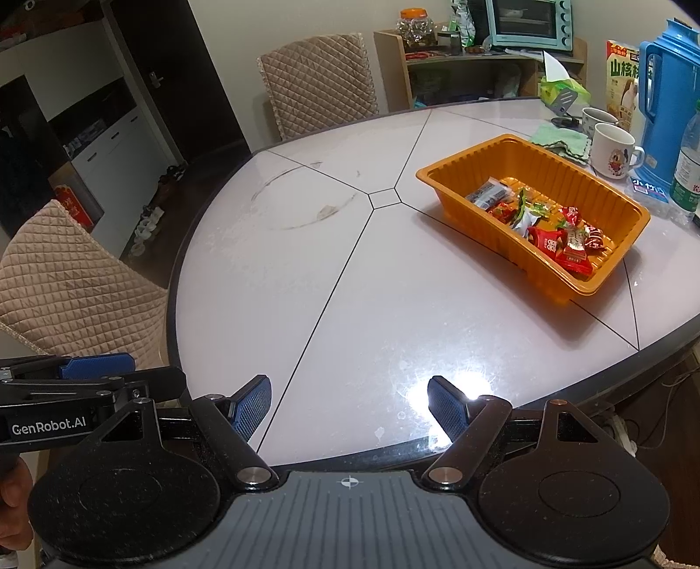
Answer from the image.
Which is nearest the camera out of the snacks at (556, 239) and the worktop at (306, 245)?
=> The nearer one is the snacks.
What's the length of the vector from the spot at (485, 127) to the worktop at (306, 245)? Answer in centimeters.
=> approx 49 cm
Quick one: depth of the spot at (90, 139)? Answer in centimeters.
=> That's 169 cm.
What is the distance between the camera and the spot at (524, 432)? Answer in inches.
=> 3 in or so.
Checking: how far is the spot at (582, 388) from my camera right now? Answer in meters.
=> 0.26 m from the camera.
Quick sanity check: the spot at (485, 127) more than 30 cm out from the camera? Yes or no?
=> Yes
